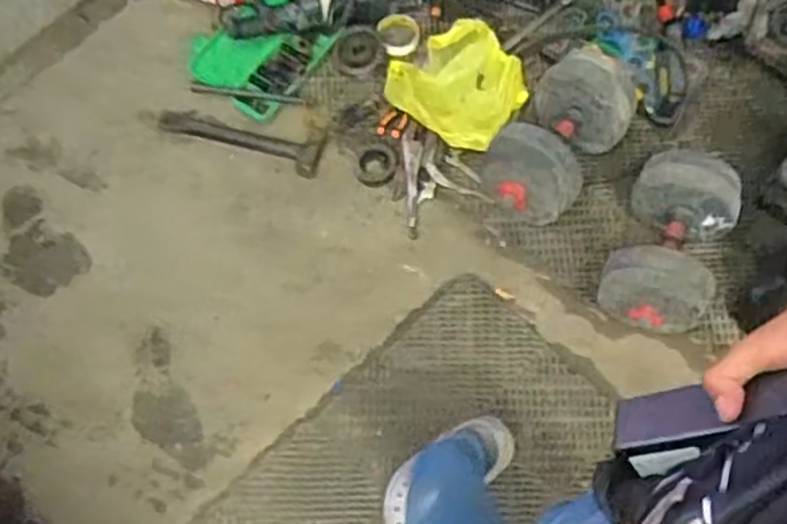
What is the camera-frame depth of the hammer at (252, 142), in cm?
153.2
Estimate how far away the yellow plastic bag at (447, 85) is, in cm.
150.5
